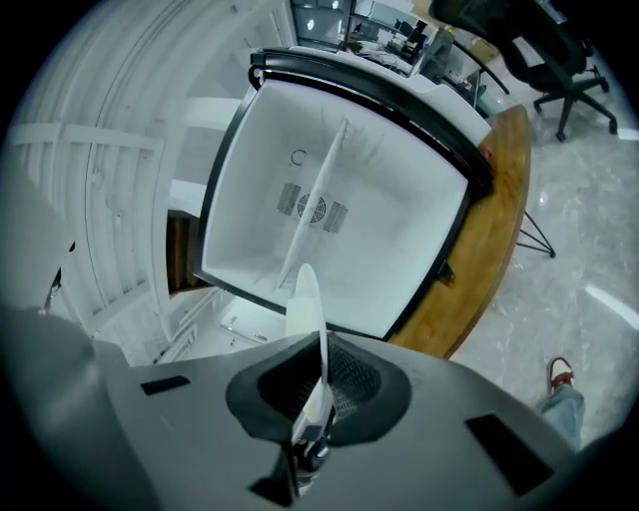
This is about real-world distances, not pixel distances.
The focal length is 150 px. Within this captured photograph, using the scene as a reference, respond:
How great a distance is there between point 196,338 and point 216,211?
13.585 feet

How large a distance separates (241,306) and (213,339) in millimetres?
1344

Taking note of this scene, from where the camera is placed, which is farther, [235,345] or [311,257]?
[235,345]

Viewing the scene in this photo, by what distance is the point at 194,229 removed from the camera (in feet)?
6.474

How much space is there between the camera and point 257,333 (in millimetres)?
3650

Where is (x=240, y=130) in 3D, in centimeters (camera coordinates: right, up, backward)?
(-15.9, 25.4, -22.7)

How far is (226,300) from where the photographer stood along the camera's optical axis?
4.072 meters

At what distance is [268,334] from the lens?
3.767 meters

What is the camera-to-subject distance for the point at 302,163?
397 millimetres

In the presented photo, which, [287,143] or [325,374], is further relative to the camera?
[287,143]

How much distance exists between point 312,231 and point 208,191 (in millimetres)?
264

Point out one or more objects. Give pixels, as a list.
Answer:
- plate (306,298)

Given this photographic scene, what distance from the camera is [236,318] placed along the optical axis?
3.739 metres

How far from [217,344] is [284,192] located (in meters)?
4.070

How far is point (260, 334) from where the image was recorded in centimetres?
365.9

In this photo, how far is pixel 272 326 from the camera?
13.243 feet

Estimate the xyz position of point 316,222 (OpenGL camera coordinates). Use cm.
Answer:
(-1.0, 9.6, -40.0)

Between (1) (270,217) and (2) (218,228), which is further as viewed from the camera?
(1) (270,217)
